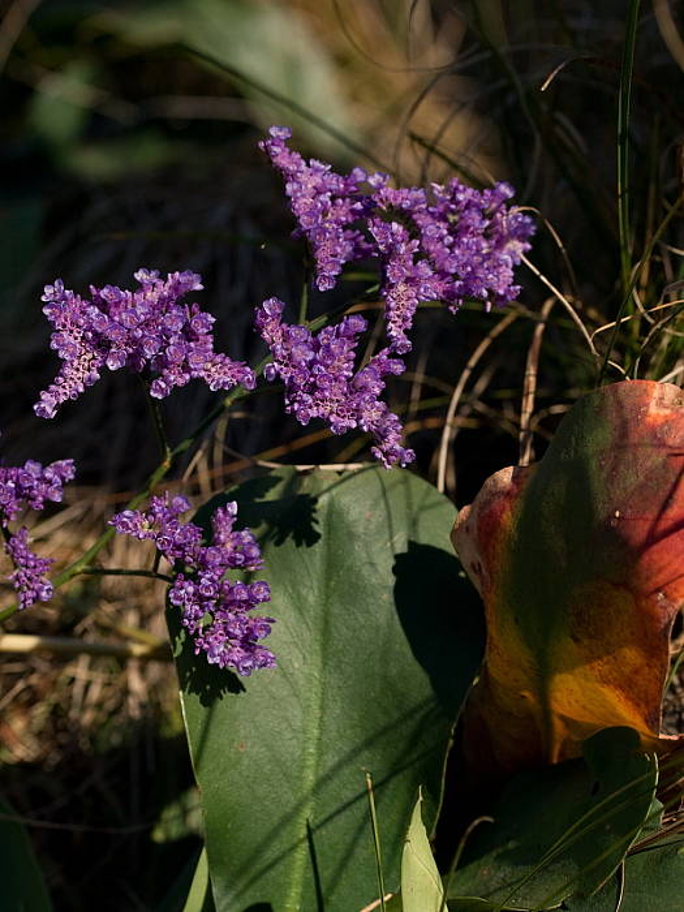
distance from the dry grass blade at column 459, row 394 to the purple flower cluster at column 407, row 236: 10.9 centimeters.
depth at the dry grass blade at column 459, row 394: 48.1 centimeters.
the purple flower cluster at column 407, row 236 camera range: 37.9 centimeters.
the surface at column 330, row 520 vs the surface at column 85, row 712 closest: The surface at column 330, row 520.
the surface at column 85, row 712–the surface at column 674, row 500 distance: 26.0 centimeters.
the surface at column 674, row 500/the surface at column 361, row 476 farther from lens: The surface at column 361, row 476.
